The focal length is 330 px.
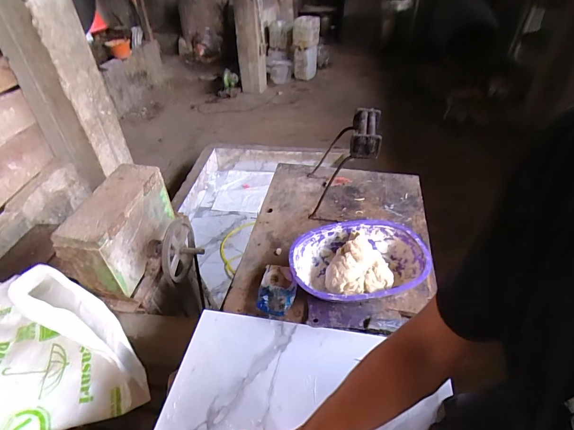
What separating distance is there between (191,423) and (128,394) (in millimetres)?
375

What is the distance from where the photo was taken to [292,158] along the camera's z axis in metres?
2.47

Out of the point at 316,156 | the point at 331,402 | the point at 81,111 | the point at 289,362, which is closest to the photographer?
the point at 331,402

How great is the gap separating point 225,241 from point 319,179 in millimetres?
1119

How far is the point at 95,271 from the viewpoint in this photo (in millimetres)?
881

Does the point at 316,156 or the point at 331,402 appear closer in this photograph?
the point at 331,402

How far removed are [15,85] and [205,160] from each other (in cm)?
121.4

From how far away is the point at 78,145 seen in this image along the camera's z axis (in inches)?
65.47

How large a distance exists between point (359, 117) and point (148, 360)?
94.1 cm

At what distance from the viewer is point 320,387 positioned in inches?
23.52

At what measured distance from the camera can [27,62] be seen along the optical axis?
55.88 inches

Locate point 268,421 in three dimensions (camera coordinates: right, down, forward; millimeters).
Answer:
(-31, 348, 556)

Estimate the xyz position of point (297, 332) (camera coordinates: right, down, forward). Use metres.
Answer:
(0.021, 0.241, 0.678)

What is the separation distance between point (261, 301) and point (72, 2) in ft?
5.01

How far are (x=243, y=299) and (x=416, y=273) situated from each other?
398 millimetres

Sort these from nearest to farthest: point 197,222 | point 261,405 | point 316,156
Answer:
point 261,405 → point 197,222 → point 316,156

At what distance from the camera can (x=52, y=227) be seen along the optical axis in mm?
1443

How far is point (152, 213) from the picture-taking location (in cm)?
107.5

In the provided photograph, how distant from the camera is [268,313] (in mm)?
707

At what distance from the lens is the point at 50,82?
4.778 feet

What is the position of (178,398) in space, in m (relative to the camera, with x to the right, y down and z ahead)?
(-0.194, 0.328, 0.591)

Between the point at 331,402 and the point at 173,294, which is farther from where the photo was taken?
the point at 173,294

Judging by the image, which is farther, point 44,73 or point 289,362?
point 44,73
